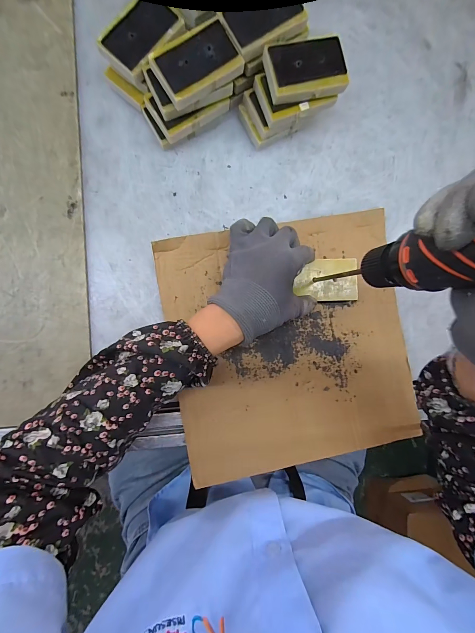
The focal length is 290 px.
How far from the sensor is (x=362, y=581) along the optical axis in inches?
7.14

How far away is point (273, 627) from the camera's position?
166 millimetres

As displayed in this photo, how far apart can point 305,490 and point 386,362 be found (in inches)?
8.03

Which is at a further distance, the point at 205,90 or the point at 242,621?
the point at 205,90

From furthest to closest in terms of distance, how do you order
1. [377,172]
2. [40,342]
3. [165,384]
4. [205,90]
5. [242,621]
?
1. [377,172]
2. [40,342]
3. [205,90]
4. [165,384]
5. [242,621]

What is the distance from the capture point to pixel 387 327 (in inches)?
14.73

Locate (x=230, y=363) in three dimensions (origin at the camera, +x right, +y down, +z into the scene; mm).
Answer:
(-8, 56, 354)

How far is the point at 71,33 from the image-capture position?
1.116ft

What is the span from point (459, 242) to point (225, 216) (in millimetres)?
271

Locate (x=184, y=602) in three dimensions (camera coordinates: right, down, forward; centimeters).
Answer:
(-3.2, 17.3, 17.7)

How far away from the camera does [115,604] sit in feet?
0.59

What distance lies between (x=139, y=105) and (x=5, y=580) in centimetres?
42.5

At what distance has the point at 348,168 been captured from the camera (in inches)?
14.81

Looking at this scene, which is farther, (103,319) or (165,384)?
(103,319)

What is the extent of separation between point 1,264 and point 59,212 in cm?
8.6

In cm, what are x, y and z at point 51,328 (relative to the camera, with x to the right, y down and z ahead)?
(-21.2, 1.3, 33.5)

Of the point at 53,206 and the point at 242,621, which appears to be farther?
the point at 53,206

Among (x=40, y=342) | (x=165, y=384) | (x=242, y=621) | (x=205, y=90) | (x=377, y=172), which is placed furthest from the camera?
(x=377, y=172)

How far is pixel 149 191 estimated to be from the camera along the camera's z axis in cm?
35.2

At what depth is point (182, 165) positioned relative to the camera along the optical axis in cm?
35.4

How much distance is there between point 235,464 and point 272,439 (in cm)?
5.1

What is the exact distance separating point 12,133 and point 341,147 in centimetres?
39.0

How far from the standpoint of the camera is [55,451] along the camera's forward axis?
0.726 feet
